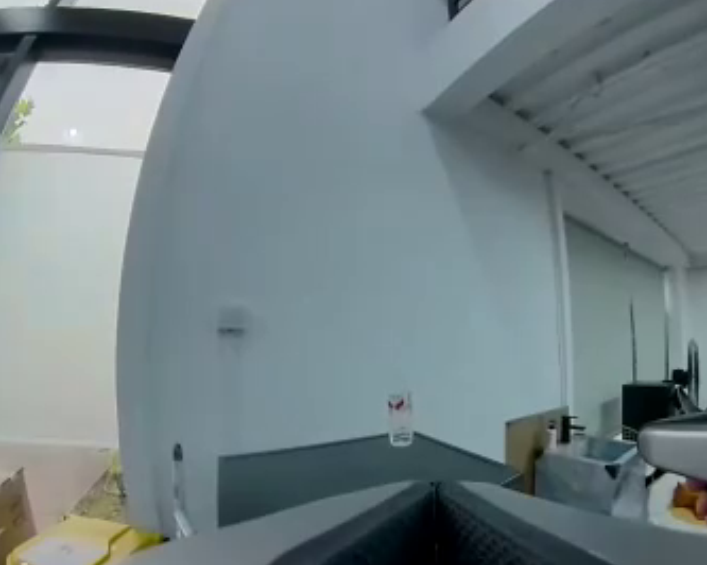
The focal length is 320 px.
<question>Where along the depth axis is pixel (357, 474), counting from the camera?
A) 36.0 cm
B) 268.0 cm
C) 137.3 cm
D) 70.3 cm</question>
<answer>D</answer>
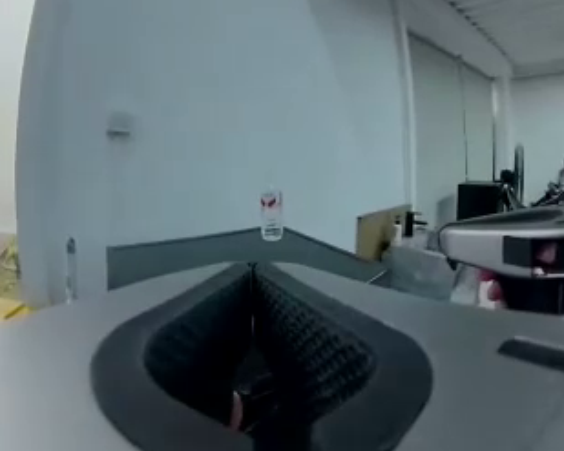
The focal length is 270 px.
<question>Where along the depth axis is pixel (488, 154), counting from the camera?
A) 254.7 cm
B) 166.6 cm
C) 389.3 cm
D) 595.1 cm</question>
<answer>C</answer>
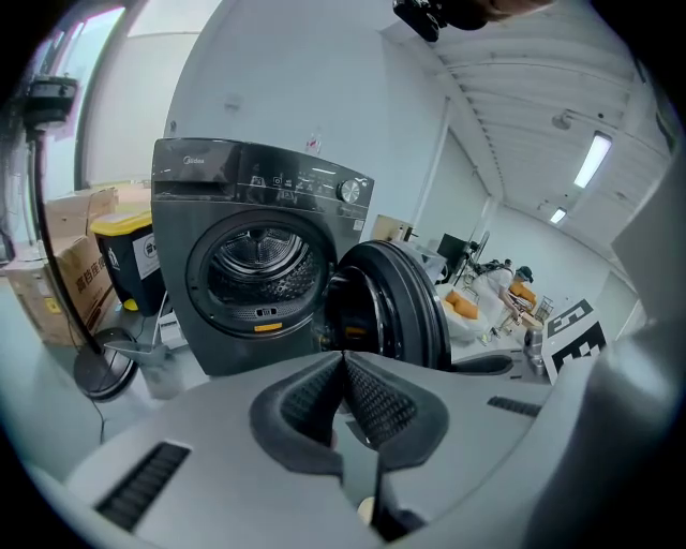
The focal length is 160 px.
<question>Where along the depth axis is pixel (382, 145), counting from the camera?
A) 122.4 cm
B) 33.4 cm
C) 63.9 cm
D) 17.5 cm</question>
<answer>A</answer>
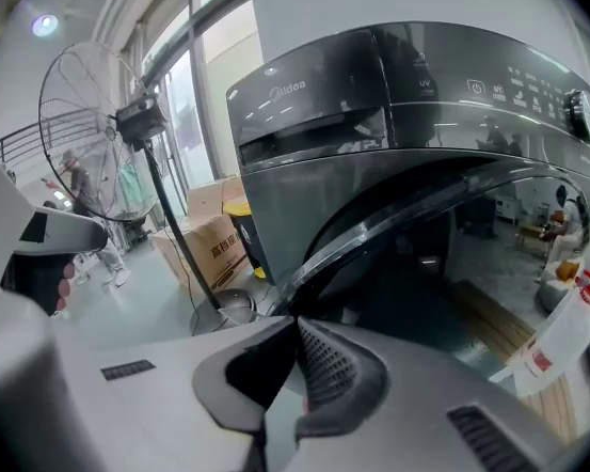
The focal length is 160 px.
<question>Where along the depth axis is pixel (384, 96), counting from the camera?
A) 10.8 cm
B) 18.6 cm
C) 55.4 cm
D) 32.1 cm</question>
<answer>A</answer>
